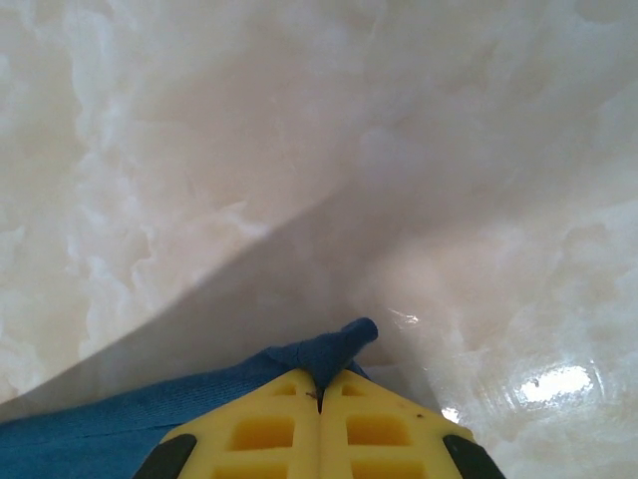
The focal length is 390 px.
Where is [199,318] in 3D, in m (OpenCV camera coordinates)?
(-0.044, 0.027, 0.143)

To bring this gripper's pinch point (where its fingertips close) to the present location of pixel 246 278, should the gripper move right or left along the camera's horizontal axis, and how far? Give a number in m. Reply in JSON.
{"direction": "left", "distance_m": 0.026}

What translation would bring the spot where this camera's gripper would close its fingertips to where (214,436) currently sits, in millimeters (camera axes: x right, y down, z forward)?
(-18, -4, -30)

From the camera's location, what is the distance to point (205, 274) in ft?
0.46

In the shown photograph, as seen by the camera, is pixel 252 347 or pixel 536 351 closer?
pixel 536 351

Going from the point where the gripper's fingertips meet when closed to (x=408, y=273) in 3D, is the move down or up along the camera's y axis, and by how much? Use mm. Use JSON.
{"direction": "up", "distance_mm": 26}

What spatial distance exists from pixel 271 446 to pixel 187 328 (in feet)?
0.28

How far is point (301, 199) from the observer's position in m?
0.12

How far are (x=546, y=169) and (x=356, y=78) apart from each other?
5.9 cm

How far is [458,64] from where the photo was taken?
0.348 ft

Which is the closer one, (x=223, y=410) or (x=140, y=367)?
(x=223, y=410)

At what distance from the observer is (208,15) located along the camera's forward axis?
4.66 inches

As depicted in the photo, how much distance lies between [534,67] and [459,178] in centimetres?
3.4

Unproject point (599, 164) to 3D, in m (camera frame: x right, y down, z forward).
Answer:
(0.075, -0.021, 0.104)

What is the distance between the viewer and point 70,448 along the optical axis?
170 mm

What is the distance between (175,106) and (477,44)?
9.2 centimetres

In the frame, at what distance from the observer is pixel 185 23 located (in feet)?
0.40

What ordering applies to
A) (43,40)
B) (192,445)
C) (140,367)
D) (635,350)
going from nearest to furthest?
(192,445) < (635,350) < (43,40) < (140,367)

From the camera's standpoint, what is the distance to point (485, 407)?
12.6 centimetres

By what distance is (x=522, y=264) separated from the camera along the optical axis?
114 mm

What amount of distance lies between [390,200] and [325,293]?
3.7cm

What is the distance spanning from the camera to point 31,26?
13.3cm

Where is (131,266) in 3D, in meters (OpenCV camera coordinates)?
(-0.070, 0.009, 0.145)

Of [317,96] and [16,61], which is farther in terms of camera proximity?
[16,61]

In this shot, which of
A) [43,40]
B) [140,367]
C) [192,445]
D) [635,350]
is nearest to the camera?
[192,445]

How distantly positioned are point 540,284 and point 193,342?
4.69 inches

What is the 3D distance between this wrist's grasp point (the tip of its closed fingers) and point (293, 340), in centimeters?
4.4
